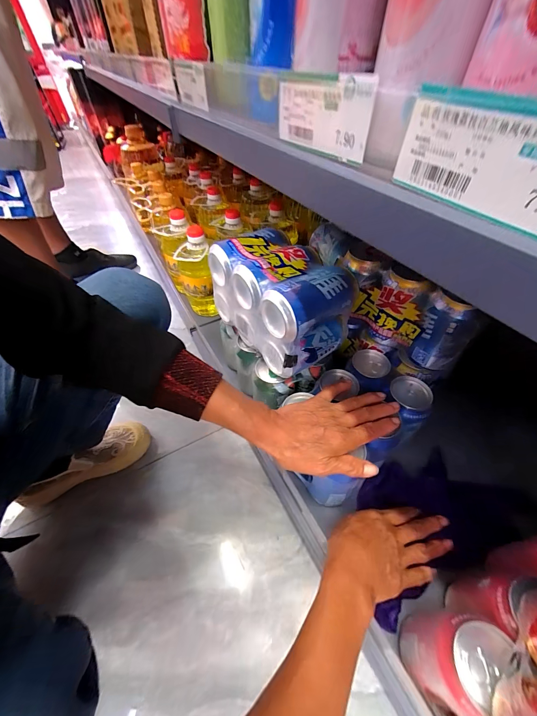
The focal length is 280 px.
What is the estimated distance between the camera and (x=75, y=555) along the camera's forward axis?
469mm

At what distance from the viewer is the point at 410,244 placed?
0.480 feet

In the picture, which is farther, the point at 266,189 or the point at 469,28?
the point at 266,189

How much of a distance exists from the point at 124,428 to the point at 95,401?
0.206 m

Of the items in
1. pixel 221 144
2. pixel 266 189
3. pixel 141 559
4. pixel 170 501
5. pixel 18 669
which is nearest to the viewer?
pixel 18 669

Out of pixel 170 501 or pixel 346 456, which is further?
pixel 170 501

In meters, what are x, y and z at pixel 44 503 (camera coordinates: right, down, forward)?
(-0.412, 0.267, 0.521)

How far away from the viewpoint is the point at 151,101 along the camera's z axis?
19.05 inches

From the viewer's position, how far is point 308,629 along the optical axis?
0.766 feet

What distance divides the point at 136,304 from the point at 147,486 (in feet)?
1.207

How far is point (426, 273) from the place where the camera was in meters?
0.143

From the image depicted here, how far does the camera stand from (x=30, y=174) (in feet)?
1.778

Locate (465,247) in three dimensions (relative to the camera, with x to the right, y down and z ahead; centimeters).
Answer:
(8.7, -4.9, 12.5)

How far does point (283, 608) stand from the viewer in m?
0.419

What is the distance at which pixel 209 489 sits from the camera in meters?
0.538

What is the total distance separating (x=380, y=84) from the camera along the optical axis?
147 mm

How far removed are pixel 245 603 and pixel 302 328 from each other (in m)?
0.425

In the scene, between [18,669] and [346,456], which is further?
[346,456]

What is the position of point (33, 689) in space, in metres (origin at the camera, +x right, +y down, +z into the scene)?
(-0.125, 0.176, 0.151)

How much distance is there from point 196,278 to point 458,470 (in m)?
0.557

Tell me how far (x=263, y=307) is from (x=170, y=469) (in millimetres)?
403

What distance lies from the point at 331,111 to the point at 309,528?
0.427m

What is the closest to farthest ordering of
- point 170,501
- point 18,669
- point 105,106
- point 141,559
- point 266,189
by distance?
point 18,669
point 141,559
point 170,501
point 266,189
point 105,106
